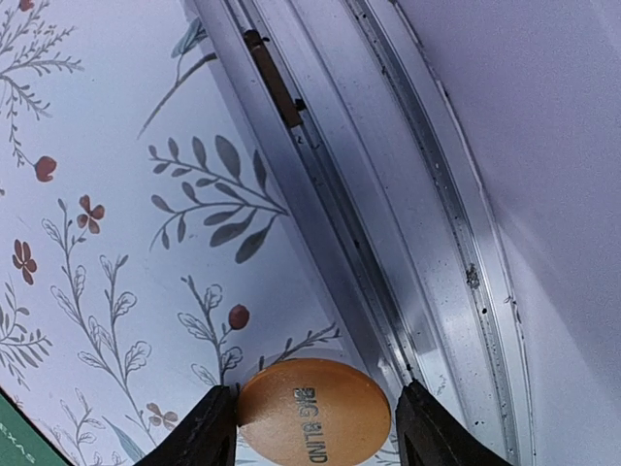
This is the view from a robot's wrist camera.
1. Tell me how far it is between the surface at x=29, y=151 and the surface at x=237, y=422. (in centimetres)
11.5
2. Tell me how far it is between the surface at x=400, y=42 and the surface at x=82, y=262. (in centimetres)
13.9
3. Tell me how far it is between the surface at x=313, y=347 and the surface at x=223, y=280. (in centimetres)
3.1
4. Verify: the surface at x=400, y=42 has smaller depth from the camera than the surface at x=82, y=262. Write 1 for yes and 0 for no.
0
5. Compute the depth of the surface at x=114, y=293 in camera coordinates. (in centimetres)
9.0
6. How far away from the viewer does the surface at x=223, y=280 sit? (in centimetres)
8.5
